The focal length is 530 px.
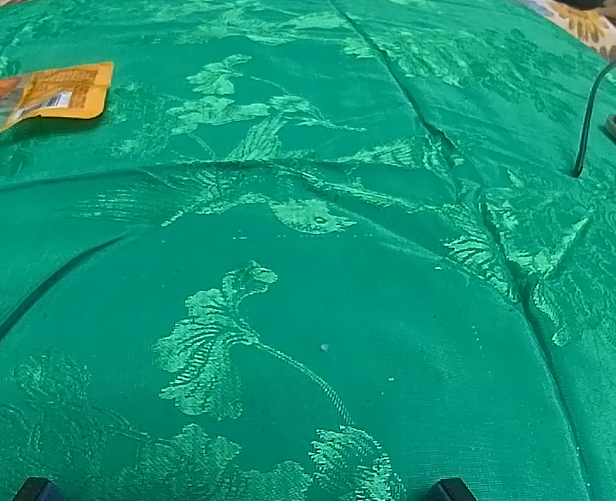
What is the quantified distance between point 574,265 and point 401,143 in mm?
91

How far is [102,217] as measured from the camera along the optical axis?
18.0 cm

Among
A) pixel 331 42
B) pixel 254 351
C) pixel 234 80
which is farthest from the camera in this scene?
pixel 331 42

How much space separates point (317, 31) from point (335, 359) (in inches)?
10.51

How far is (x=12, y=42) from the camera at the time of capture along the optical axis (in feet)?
1.10

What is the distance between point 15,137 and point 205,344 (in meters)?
0.16

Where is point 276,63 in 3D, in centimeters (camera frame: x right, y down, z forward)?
(-1.5, -10.7, 28.9)

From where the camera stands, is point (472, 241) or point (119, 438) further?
point (472, 241)

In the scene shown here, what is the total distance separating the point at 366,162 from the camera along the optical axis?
0.710ft

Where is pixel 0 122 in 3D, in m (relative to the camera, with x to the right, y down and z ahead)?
(-0.148, -0.070, 0.226)

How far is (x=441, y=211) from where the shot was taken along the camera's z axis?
196mm

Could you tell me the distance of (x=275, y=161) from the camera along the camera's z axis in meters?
0.21

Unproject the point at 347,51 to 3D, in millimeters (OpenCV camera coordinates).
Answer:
(27, -124, 313)

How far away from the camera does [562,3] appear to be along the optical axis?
0.90m

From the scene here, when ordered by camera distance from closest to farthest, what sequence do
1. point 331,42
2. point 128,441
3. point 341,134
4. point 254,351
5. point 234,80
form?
point 128,441 → point 254,351 → point 341,134 → point 234,80 → point 331,42

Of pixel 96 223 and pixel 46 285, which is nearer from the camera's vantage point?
pixel 46 285

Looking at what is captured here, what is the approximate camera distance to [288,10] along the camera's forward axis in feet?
1.23

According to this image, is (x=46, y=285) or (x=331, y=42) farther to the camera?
(x=331, y=42)

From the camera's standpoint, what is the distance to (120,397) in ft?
0.42

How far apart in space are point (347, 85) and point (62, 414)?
0.22 m

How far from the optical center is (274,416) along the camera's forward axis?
12.7 cm

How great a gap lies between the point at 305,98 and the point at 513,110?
0.12m

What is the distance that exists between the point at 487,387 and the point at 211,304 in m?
0.08
